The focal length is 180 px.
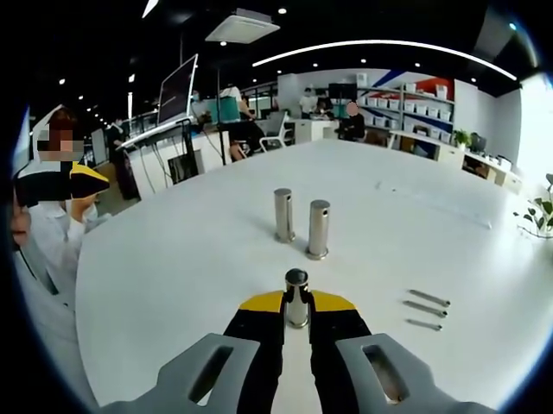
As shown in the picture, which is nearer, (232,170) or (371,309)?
(371,309)

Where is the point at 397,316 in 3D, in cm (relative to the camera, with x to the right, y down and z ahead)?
(9.7, 9.5, 12.1)

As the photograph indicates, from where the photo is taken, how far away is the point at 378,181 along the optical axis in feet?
1.300

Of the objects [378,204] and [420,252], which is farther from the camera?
[378,204]

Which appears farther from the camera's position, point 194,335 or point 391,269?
point 391,269

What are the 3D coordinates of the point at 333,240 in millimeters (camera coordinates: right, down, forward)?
(57, 38, 223)

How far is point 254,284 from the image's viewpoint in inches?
6.62

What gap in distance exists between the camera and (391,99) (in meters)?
3.638

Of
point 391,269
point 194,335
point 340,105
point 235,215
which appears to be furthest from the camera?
point 340,105

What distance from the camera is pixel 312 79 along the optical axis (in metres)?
4.809

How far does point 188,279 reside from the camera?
0.169 meters

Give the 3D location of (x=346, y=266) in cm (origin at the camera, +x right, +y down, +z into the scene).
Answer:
(6.3, 6.0, 18.4)

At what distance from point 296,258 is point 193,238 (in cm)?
14.7

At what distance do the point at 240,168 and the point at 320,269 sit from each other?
40.7 cm

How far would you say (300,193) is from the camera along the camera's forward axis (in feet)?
1.132

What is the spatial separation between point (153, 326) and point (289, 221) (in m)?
0.190

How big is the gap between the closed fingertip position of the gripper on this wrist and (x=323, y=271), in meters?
0.064

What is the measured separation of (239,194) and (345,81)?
5.717 m

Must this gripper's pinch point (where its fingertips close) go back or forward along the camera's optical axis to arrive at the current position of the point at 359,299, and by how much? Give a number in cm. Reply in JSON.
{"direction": "forward", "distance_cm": 2.0}

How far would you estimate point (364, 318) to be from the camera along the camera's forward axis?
127mm

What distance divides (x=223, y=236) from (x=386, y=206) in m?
0.272

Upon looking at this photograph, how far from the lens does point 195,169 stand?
29.95 inches

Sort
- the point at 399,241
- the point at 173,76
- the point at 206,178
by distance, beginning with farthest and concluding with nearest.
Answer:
1. the point at 173,76
2. the point at 206,178
3. the point at 399,241

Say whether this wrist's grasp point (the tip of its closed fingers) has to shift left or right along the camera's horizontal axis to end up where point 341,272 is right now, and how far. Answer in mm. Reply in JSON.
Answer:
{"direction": "right", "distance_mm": 52}

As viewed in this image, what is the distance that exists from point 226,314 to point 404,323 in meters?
0.158

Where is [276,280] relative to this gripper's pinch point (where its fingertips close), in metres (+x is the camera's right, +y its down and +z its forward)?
(-0.016, 0.008, 0.046)

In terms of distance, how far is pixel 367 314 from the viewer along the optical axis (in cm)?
13.0
